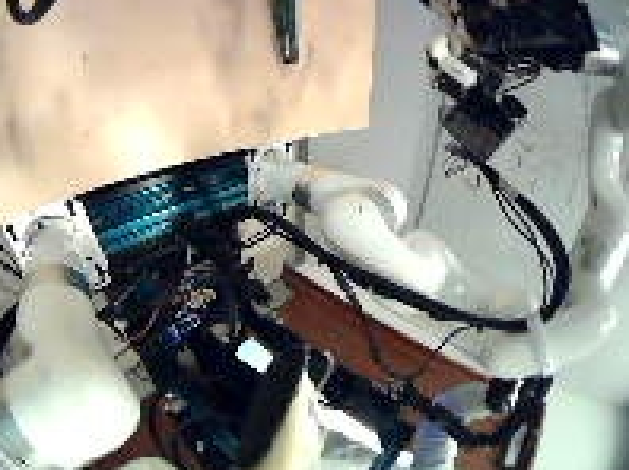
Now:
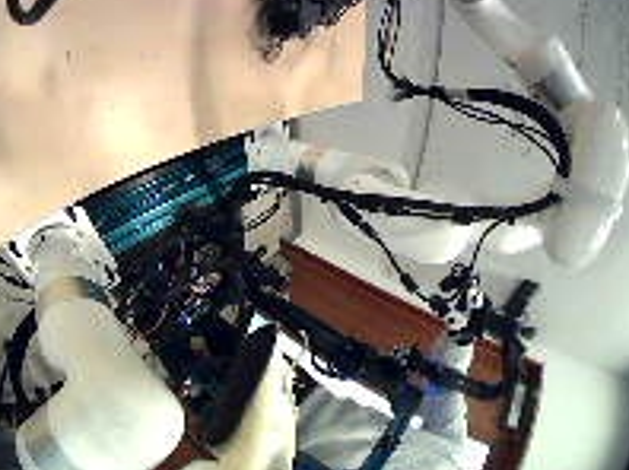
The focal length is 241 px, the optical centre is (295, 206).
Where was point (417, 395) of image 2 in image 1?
[409, 431]
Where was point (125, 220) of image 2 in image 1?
[121, 223]
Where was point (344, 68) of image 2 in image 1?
[351, 91]
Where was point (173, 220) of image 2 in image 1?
[169, 228]
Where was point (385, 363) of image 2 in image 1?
[378, 397]
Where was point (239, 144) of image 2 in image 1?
[241, 159]
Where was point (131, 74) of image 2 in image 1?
[140, 82]
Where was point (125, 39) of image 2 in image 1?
[136, 49]
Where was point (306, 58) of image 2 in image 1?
[311, 82]
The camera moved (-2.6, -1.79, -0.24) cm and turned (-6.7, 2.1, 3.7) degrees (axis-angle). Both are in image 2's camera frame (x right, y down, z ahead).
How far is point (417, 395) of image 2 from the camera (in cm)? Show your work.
Same point in image 1: (409, 431)
Lens distortion: too large to triangulate
Depth by eye ~ 47.8 cm
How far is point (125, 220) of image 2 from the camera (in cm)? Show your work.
Same point in image 1: (121, 223)
Lens distortion: too large to triangulate
Depth by eye ~ 34.9 cm
